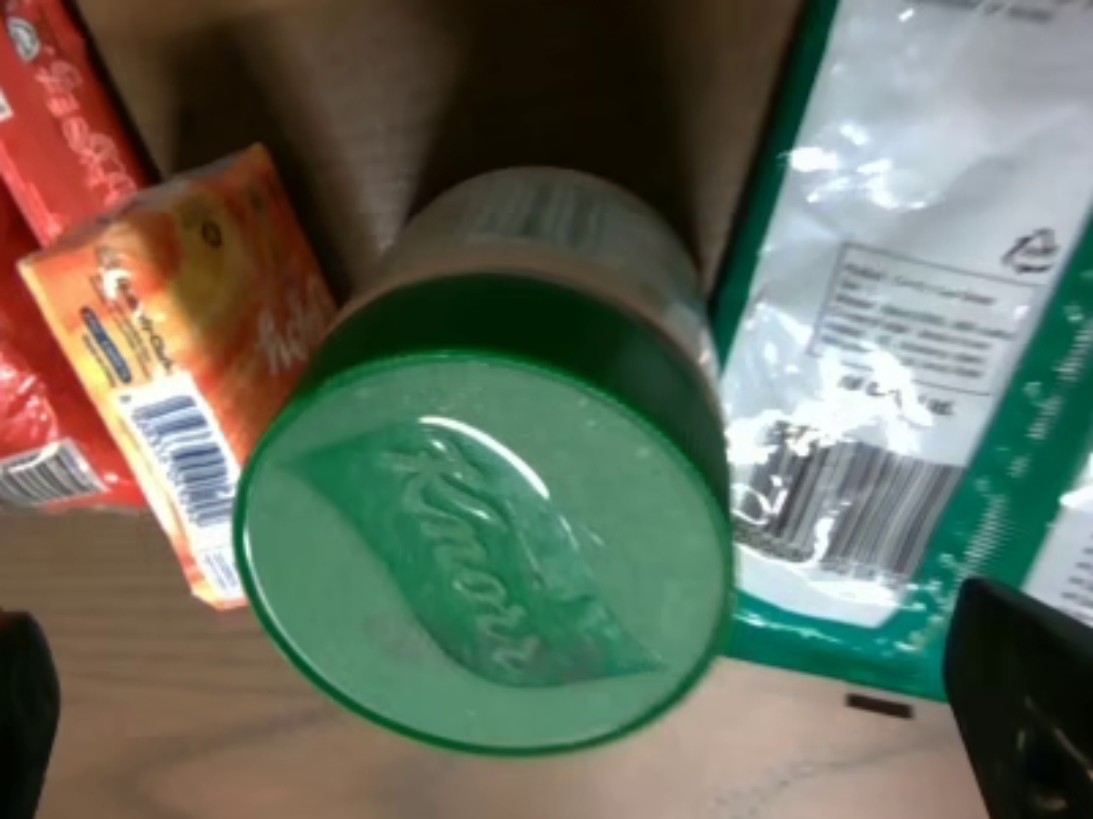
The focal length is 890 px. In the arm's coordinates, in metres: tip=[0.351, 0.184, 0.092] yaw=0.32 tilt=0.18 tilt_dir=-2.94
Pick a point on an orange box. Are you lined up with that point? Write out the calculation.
Orange box: at (178, 290)
Where the gripper would land: (504, 565)
Gap right in the picture ≈ -0.059 m
Gap up in the picture ≈ 0.021 m
Picture right, in the arm's axes = (cos(yaw), sin(yaw)) = (cos(0.32), sin(0.32)) = (0.949, 0.315)
Picture up, in the arm's axes = (-sin(yaw), cos(yaw)) = (-0.315, 0.949)
Move = gap right × picture right + gap up × picture up = -0.059 × (0.949, 0.315) + 0.021 × (-0.315, 0.949) = (-0.063, 0.001) m
Target = tip + move = (0.351, 0.184) + (-0.063, 0.001) = (0.288, 0.185) m
Length of the move = √((-0.063)² + 0.001²) = 0.063 m
Lined up (within 0.02 m)? 0.063 ≥ 0.02, so no
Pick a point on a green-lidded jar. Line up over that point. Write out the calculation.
Green-lidded jar: at (482, 517)
Where the gripper would land: (504, 565)
Gap right in the picture ≈ -0.003 m
Gap up in the picture ≈ 0.007 m
Picture right, in the arm's axes = (cos(yaw), sin(yaw)) = (cos(0.32), sin(0.32)) = (0.949, 0.315)
Picture up, in the arm's axes = (-sin(yaw), cos(yaw)) = (-0.315, 0.949)
Move = gap right × picture right + gap up × picture up = -0.003 × (0.949, 0.315) + 0.007 × (-0.315, 0.949) = (-0.005, 0.006) m
Target = tip + move = (0.351, 0.184) + (-0.005, 0.006) = (0.346, 0.190) m
Length of the move = √((-0.005)² + 0.006²) = 0.008 m
Lined up to begin with (within 0.02 m)? 0.008 < 0.02, so yes
